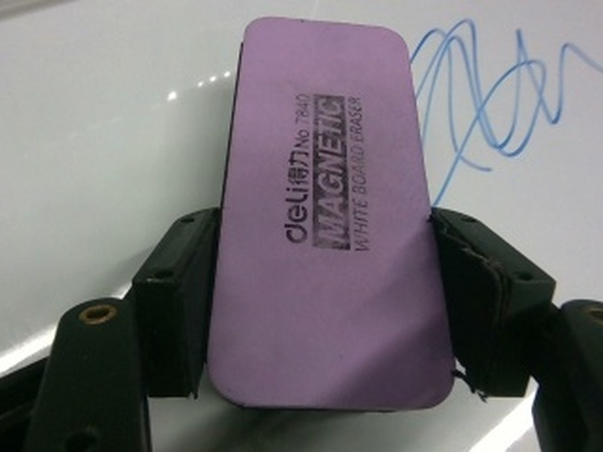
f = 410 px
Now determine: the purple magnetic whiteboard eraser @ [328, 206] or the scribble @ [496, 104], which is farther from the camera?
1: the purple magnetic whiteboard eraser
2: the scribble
2

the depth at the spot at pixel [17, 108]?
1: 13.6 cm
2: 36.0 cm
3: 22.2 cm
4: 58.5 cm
1

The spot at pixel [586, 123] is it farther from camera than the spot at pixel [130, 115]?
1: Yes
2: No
1

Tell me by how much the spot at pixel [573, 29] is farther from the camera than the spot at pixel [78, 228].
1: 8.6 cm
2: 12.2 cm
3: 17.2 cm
1

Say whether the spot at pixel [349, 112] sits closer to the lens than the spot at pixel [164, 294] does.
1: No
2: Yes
1

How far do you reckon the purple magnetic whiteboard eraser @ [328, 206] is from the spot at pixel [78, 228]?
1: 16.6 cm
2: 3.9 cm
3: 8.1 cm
3

